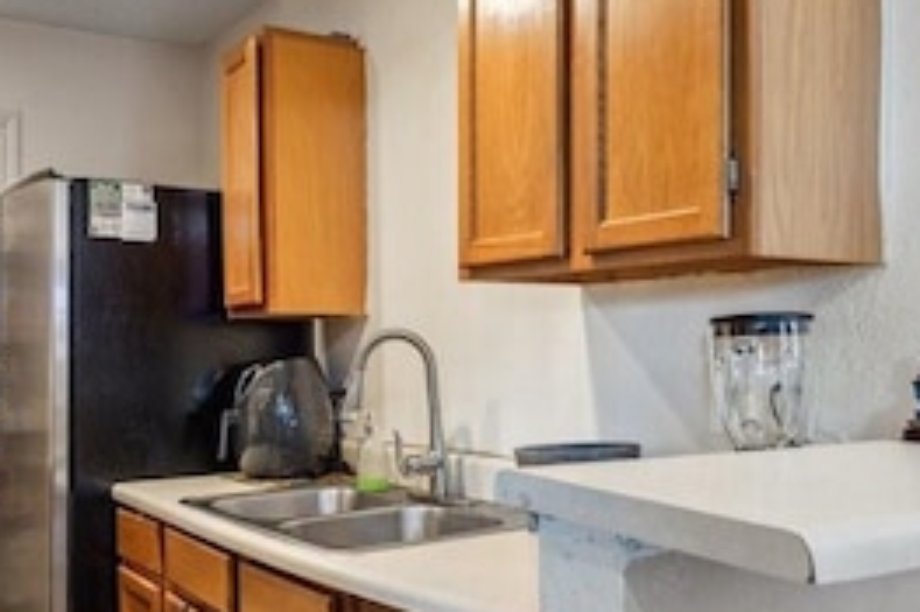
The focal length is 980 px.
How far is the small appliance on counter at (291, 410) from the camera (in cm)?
267.8
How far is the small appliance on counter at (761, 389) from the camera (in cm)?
149.0
